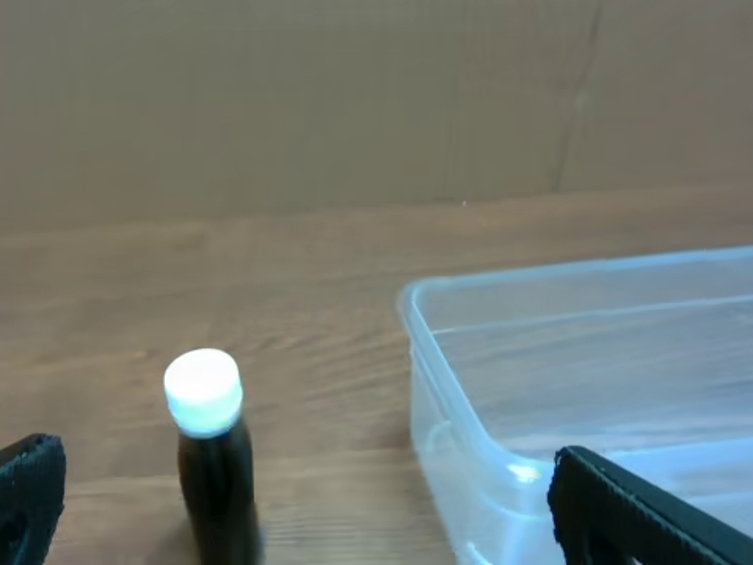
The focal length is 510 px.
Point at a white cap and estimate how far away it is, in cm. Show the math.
Location: (201, 374)
Edge pixels: (195, 350), (213, 436)
Span in pixels = √((213 − 195)² + (436 − 350)²) = 88 px
Actual span ≈ 3.6 cm
Distance = focal length × actual span ÷ span in pixels = 510 × 3.6 ÷ 88 = 20.9 cm
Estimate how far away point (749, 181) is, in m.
0.639
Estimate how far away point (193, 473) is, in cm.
19.9
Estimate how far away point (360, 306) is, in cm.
43.7
